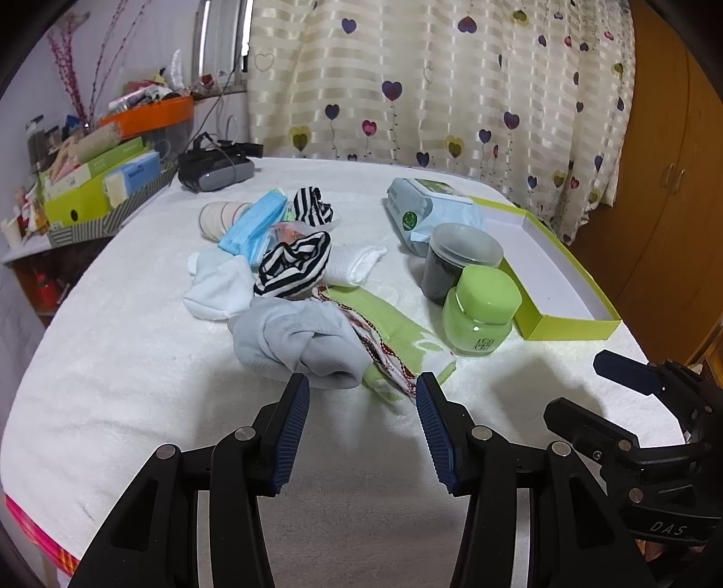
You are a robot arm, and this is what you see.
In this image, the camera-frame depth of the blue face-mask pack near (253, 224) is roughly 24.5 centimeters.
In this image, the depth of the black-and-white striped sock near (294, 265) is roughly 19.2 centimeters.
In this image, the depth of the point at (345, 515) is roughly 11.9 centimeters.
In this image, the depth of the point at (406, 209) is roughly 31.6 centimeters.
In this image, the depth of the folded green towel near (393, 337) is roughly 17.7 centimeters.
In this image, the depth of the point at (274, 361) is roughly 13.5 centimeters.
